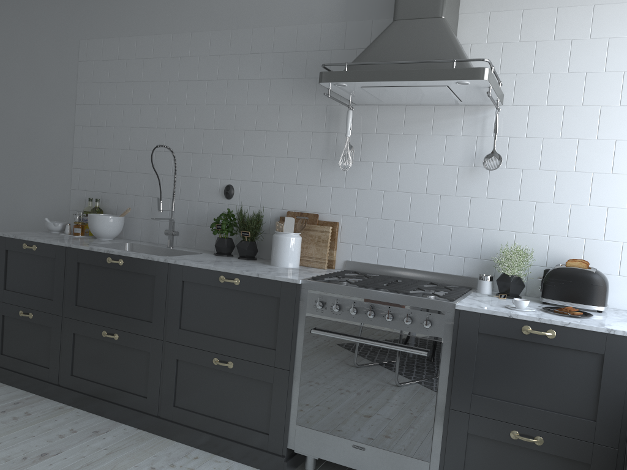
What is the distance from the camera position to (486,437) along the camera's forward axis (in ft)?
7.81

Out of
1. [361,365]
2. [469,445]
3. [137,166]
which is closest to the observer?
[469,445]

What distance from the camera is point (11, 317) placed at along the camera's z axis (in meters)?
3.71

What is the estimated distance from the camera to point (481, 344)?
7.85ft

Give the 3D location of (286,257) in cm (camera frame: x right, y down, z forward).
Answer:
(-16, 13, 319)

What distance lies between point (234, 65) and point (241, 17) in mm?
313

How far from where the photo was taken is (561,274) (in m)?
2.60

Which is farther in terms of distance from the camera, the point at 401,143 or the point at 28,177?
the point at 28,177

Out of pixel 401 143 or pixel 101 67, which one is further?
pixel 101 67

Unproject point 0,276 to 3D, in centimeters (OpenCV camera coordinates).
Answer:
(-217, 29, 375)

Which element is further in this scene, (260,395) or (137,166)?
(137,166)

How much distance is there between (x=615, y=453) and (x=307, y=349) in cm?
140

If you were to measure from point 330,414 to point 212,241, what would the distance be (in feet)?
5.09

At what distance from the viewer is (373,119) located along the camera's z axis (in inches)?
127

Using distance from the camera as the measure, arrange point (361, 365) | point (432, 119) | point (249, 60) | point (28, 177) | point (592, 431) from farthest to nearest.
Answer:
1. point (28, 177)
2. point (249, 60)
3. point (432, 119)
4. point (361, 365)
5. point (592, 431)

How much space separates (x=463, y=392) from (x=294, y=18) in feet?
8.00

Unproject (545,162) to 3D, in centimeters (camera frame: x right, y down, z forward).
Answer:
(121, -38, 282)

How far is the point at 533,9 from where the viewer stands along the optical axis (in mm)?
2834

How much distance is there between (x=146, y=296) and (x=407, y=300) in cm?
158

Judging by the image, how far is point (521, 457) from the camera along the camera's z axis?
7.64 ft

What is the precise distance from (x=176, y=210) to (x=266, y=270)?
1.17 metres

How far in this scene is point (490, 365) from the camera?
2376 mm

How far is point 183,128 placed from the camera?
3.82 meters
